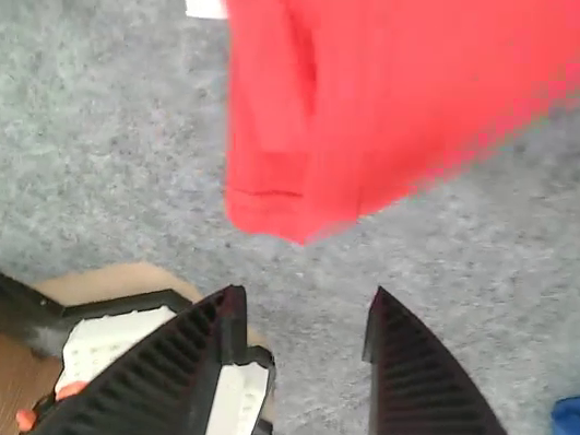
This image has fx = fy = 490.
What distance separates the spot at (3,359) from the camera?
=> About 0.262 meters
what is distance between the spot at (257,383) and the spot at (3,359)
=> About 0.141 meters
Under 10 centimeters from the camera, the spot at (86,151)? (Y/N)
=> N
